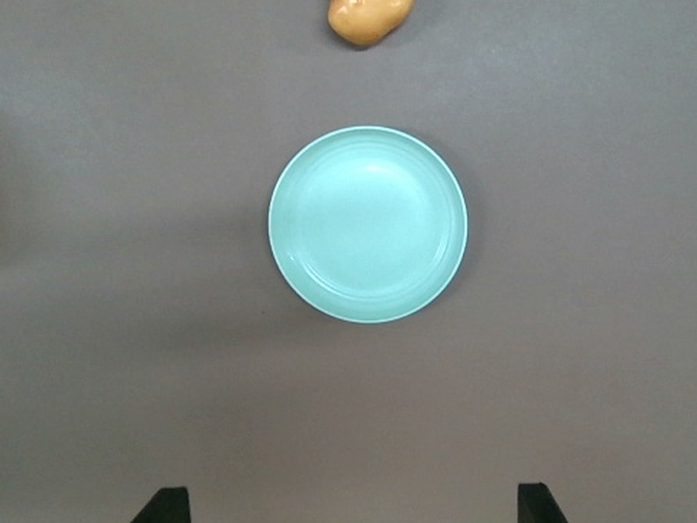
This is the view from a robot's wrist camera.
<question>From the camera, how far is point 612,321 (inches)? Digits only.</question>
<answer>22.7</answer>
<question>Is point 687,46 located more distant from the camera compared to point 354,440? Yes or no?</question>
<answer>No.</answer>
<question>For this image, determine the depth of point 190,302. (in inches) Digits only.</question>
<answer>24.0</answer>
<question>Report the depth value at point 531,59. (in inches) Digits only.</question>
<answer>20.6</answer>
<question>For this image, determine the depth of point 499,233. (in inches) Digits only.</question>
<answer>22.2</answer>
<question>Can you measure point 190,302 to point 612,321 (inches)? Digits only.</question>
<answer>18.0</answer>
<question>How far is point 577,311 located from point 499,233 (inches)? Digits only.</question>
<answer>4.8</answer>
